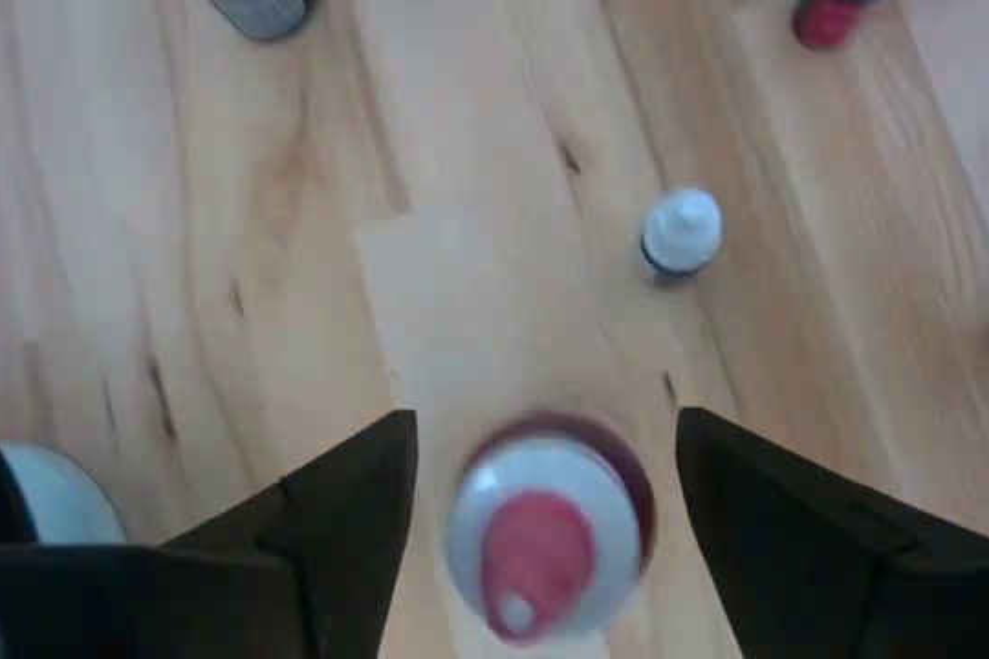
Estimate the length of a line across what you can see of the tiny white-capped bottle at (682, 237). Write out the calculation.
Actual size ≈ 1.8 cm
Opposite edges: (641, 237), (720, 237)
Apparent size = 720 - 641 = 79 px
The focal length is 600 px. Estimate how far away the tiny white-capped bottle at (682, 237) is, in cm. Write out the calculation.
Depth = focal length × actual size / apparent size = 600 × 1.8 / 79 = 13.7 cm
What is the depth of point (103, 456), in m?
0.200
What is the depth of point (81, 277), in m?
0.208
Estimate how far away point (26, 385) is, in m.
0.208
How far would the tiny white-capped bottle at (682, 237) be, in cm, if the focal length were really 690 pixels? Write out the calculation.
Depth = focal length × actual size / apparent size = 690 × 1.8 / 79 = 15.7 cm
